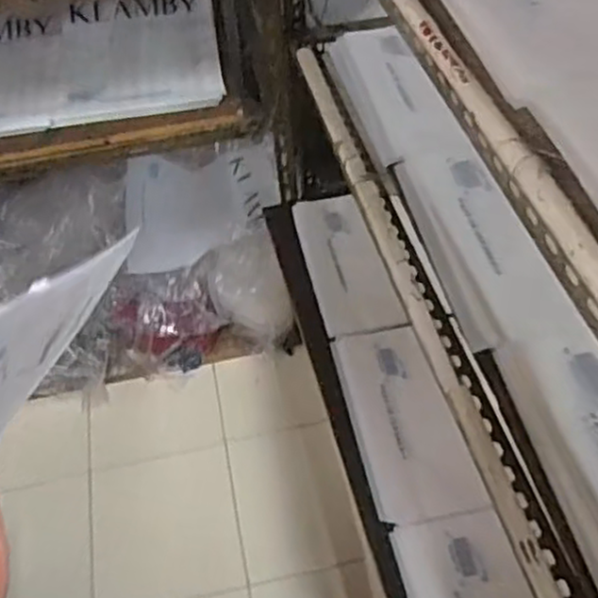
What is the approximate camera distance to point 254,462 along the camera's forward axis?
156.4 cm

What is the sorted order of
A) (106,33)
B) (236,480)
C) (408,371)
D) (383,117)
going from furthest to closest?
(236,480)
(106,33)
(408,371)
(383,117)

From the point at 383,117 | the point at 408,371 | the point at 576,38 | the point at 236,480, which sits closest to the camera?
the point at 576,38

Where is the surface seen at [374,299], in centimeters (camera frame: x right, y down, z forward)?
(12.5, -0.3, 122.8)

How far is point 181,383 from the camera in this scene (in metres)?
1.670

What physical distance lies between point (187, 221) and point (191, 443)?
1.638ft

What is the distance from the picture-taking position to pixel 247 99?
1228 millimetres

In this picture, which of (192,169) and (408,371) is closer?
(408,371)

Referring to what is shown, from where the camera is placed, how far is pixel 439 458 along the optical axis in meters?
1.050

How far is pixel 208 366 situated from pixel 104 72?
28.08 inches

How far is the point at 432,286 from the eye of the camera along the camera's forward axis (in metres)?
0.823

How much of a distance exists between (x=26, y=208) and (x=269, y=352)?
643 mm

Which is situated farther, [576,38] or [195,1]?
[195,1]

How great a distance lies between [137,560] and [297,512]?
0.324 m

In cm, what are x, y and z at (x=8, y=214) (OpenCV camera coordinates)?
(-66.6, -19.4, 161.8)

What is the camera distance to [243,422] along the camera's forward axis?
1615 mm

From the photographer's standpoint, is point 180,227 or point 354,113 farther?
point 180,227

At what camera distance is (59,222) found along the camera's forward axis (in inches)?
64.18

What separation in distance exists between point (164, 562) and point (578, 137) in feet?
4.131

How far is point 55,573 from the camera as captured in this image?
142.4cm

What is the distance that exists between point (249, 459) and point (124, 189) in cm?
66.1

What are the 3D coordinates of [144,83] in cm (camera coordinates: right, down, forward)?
(-28.2, -39.4, 127.8)

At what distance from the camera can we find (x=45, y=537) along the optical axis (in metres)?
1.459
